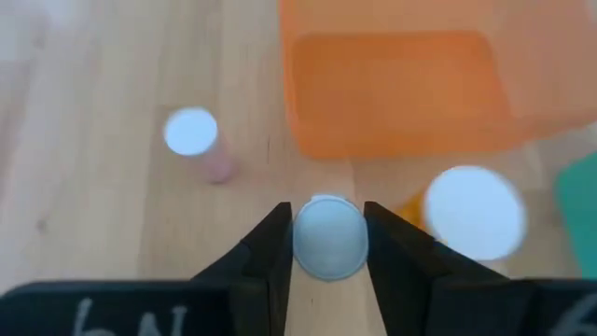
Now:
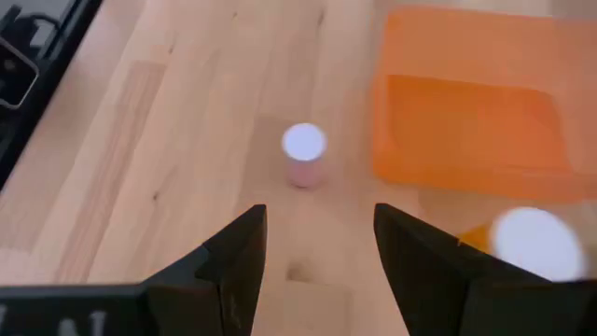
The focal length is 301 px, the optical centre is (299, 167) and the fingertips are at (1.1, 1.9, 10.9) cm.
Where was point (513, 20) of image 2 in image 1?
out of view
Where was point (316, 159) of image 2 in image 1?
[212, 149]
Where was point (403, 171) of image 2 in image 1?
[326, 146]
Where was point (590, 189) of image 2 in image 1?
[532, 131]
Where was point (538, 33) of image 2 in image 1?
out of view
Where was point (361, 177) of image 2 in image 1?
[286, 160]
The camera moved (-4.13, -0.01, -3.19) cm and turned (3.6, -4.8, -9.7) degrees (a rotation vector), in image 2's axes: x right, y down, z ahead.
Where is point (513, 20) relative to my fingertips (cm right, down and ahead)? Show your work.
Same point in image 1: out of view, so can't triangulate
Depth by eye ≈ 22.1 cm
Right of the camera ≈ 15.9 cm
Down from the camera ≈ -11.0 cm
From the fingertips = (right, down, depth) - fingertips = (15.9, -11.0, 22.1) - (1.1, 1.9, 10.9) = (14.8, -12.9, 11.2) cm
Would the fingertips close on that exact spot? no
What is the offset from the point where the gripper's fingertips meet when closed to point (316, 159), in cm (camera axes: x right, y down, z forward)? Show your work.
Same point in image 1: (212, 149)
Lens distortion: small
With the camera's turn undone = (212, 149) rotated by (-3.6, 4.8, 9.7) degrees = (241, 156)
Disparity in x = 241 - 316 = -75 px
Pixels from centre = 241 - 299 = -58 px
Depth = (focal length · move right - pixels from centre · move ahead) / disparity = (301 · (-4.13) - (-58) · (-3.19)) / (-75) = (-1243.13 - 185.02) / (-75) = -1428.15 / (-75) = 19.0 cm
Right of the camera = (x - centre x) · depth / focal length = (316 - 299) · 19.0 / 301 = 1.1 cm
Down from the camera = (y - centre y) · depth / focal length = (159 - 167) · 19.0 / 301 = -0.5 cm
From the fingertips = (right, down, depth) - fingertips = (1.1, -0.5, 19.0) - (1.1, 1.9, 10.9) = (0.0, -2.4, 8.1) cm
Would the fingertips close on that exact spot? no
